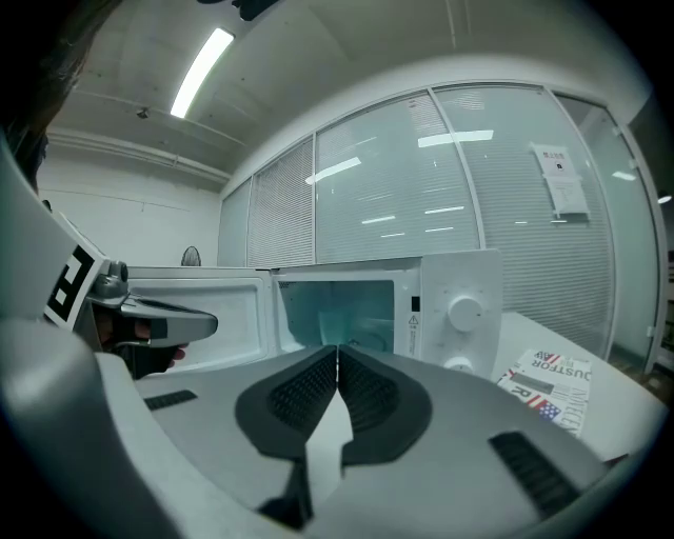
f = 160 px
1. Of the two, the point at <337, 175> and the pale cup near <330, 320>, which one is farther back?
It's the point at <337, 175>.
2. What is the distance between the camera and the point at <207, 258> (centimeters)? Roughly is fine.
The depth is 228 cm.
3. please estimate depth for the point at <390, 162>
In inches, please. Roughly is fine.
Maybe 36 in.
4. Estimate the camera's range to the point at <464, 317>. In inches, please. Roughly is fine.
It's about 6 in away.
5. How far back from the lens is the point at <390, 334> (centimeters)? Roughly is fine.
It's roughly 44 cm from the lens.
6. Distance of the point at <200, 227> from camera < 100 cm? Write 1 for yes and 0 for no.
0
